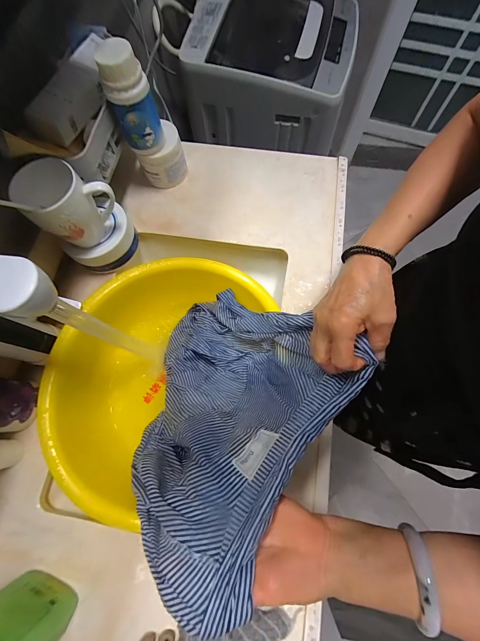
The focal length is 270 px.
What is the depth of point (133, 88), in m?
0.369
